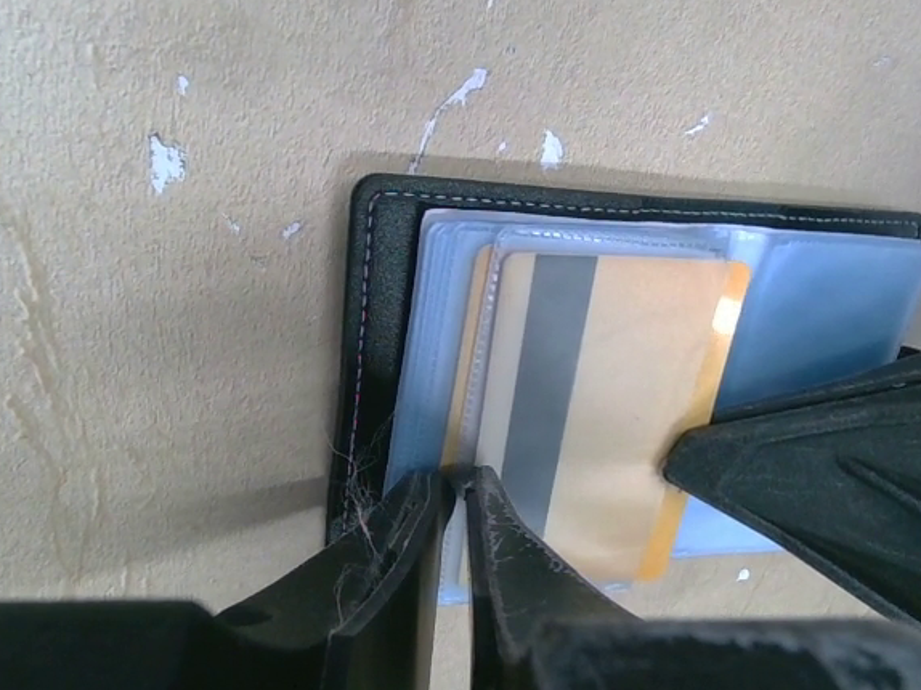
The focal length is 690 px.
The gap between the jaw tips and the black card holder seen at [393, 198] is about 6 cm.
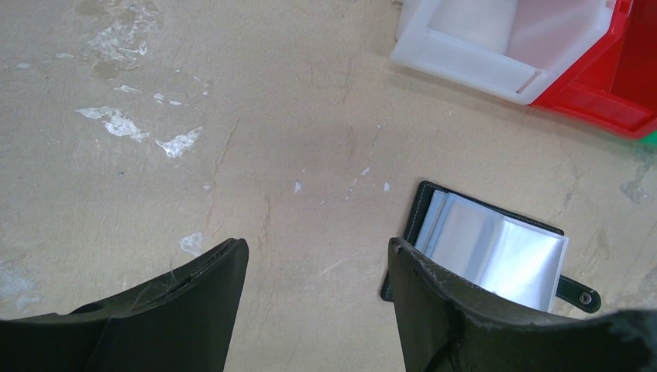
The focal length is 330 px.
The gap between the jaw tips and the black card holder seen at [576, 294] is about 29 cm.
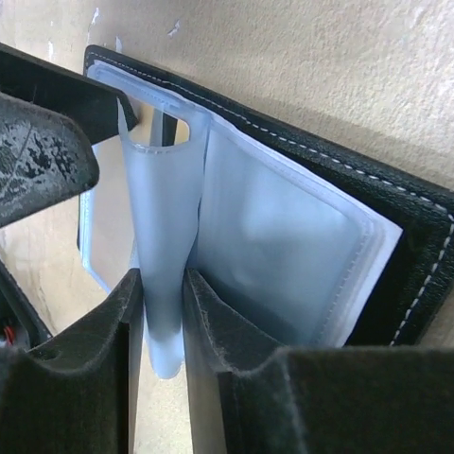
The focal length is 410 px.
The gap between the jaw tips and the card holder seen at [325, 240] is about 7 cm.
